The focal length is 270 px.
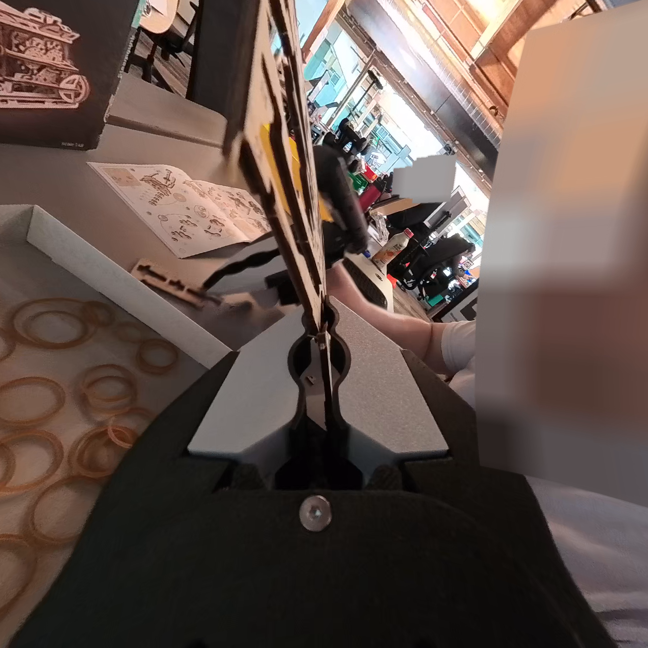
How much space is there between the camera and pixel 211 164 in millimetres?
526

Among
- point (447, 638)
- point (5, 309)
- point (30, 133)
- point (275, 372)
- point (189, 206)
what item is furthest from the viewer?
point (189, 206)

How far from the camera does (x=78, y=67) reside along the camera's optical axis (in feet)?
0.775

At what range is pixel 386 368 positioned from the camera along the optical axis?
0.288 ft

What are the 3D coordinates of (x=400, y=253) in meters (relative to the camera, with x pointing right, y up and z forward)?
(0.631, 0.578, 2.235)

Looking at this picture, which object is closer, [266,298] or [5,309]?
[5,309]

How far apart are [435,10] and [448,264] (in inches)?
153.24

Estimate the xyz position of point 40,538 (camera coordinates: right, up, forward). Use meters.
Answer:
(-0.125, -0.094, 0.120)

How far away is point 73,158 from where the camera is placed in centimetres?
28.2

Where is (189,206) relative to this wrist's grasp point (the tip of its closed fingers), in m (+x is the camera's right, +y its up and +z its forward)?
(-0.173, 0.137, 0.198)

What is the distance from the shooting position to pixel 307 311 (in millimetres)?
96

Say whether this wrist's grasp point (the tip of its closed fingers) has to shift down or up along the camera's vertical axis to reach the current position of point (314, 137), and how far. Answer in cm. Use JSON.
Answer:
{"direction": "up", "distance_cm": 316.0}

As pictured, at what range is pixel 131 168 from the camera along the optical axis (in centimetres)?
32.5

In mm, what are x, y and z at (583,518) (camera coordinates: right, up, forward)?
(199, -149, 208)

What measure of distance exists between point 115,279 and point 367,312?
0.286 metres

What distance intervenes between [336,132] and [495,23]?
4374mm

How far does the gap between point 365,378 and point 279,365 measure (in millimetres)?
28

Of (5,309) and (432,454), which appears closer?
(432,454)

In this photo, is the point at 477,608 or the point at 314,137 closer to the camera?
the point at 477,608

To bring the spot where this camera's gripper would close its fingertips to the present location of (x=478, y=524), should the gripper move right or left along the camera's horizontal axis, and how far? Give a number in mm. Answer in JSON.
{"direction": "right", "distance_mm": 30}

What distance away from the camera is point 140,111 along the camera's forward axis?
1.504 feet

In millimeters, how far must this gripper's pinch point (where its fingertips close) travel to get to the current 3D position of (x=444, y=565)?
123

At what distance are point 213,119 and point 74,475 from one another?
877 mm

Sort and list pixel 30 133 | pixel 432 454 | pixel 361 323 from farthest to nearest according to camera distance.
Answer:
pixel 30 133 → pixel 361 323 → pixel 432 454

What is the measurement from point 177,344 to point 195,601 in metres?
0.210

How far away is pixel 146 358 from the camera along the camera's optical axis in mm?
201

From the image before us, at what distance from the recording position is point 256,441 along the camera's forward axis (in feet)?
0.218
